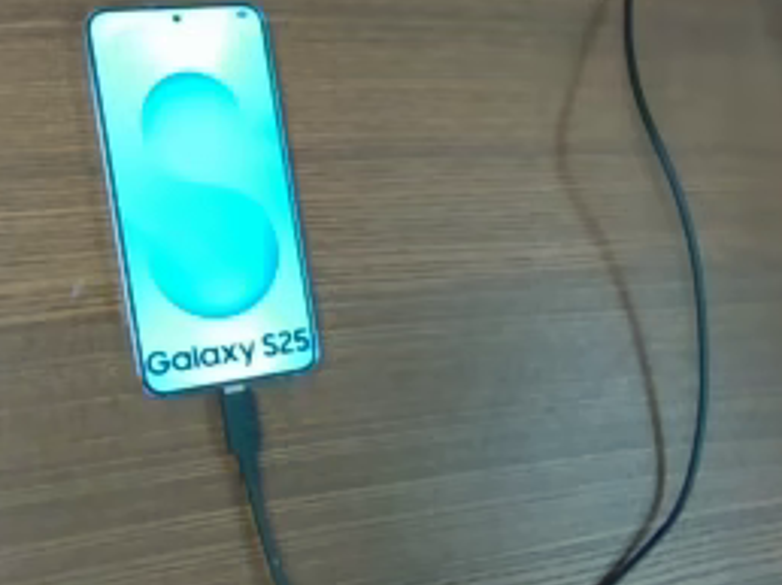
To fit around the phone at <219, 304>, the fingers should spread 6.9 centimeters.
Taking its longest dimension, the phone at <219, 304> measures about 14.4 centimeters.
